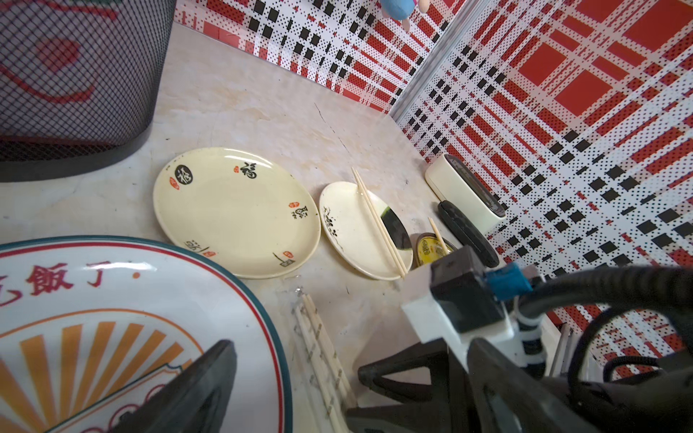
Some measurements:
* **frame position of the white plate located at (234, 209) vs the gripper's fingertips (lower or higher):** higher
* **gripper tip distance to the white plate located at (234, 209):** 19.1 centimeters
